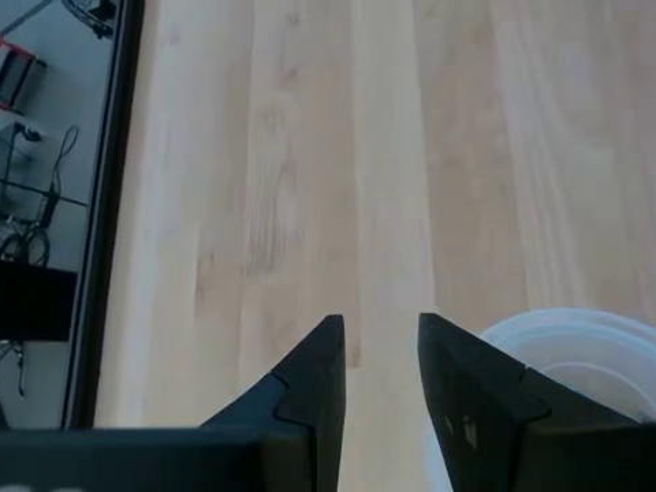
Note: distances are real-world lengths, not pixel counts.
The distance from the spot at column 332, row 304 to the spot at column 123, row 26 is 40.5 cm.
Measured from the camera, the spot at column 381, row 267 is 26.4 cm away.
Checking the spot at column 648, row 235 against the spot at column 100, row 84, the farther from the camera turns out to be the spot at column 100, row 84.
